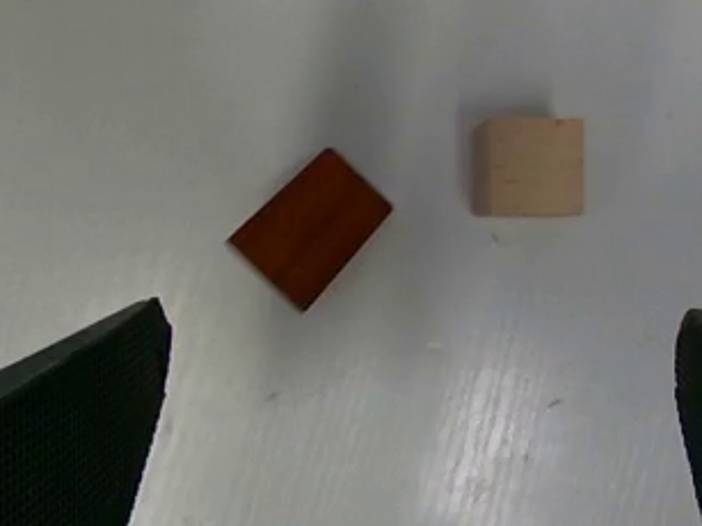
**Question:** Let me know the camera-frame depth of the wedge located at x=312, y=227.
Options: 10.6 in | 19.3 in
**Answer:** 10.6 in

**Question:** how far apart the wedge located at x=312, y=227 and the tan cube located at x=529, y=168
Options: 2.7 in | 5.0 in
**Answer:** 2.7 in

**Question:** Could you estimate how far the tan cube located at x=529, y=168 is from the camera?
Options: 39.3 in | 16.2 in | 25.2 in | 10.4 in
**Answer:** 10.4 in

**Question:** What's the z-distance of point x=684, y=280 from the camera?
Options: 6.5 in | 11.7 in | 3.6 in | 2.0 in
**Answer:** 11.7 in

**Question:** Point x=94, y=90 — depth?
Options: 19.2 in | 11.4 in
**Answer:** 11.4 in

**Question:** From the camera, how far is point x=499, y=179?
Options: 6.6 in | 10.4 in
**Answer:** 10.4 in

